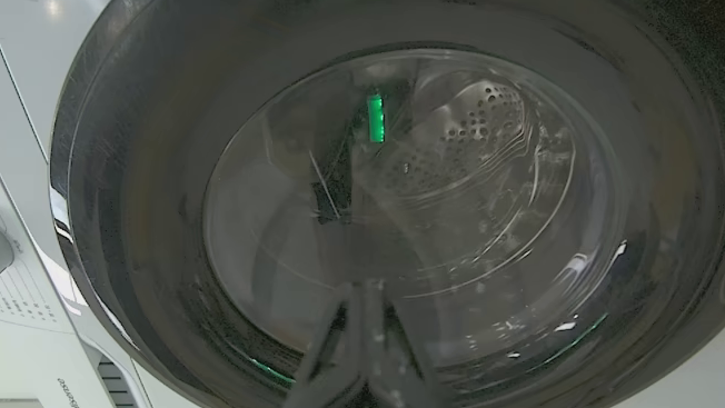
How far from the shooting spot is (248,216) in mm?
407

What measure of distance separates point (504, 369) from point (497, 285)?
3.20 inches

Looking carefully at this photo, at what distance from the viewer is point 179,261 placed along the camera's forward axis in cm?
39.3

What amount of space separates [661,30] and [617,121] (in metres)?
0.059

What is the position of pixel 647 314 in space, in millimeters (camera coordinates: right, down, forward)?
(221, 85, 419)

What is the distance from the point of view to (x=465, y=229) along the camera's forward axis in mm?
447

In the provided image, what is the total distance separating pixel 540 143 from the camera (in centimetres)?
38.8

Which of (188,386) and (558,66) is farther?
(188,386)

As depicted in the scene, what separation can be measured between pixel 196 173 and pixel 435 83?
165 mm

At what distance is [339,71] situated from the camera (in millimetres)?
349

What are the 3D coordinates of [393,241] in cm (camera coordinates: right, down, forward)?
(2.4, 3.1, 44.8)

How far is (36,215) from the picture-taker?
40.4cm

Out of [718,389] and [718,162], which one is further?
[718,389]

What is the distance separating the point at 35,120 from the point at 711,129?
0.419 m

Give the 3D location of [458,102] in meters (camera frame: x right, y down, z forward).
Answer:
(0.064, -0.067, 0.379)

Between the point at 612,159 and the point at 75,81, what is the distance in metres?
0.323

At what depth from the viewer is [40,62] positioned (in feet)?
1.121

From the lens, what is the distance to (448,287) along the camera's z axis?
47.5 centimetres

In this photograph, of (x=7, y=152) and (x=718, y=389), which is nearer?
(x=7, y=152)

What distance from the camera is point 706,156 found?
0.336 m

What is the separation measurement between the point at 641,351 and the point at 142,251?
0.393 meters
